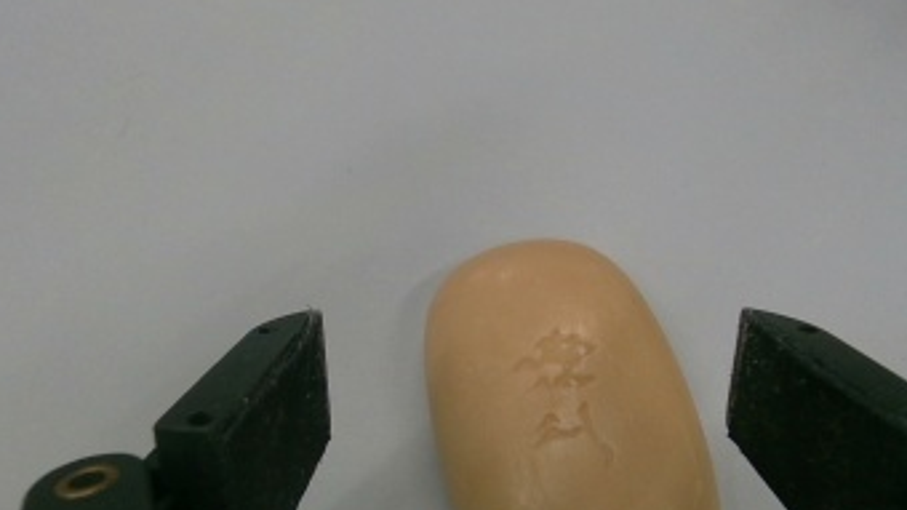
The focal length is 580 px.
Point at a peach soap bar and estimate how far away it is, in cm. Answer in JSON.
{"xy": [572, 433], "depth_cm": 11.9}
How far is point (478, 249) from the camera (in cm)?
17.0
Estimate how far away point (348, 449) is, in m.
0.14
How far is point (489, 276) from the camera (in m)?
0.14
